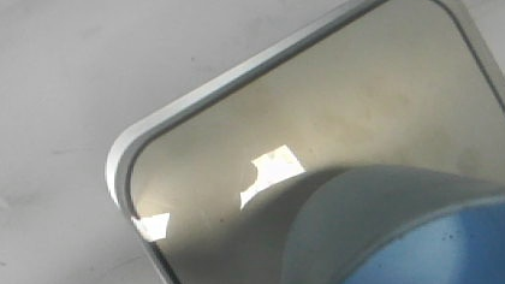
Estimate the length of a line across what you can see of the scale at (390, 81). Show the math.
Actual span ~ 14.1 cm
Edge pixels: (156, 266), (501, 74)
Apparent span = sqrt((501 - 156)**2 + (266 - 74)**2) = 395 px
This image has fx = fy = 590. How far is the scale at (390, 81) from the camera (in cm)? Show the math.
Distance = focal length * actual span / apparent span = 590 * 14.1 / 395 = 21.1 cm
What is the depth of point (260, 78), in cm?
20.1
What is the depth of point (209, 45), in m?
0.24
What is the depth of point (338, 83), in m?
0.20
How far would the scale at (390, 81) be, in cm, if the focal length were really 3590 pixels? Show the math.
Distance = focal length * actual span / apparent span = 3590 * 14.1 / 395 = 128.1 cm
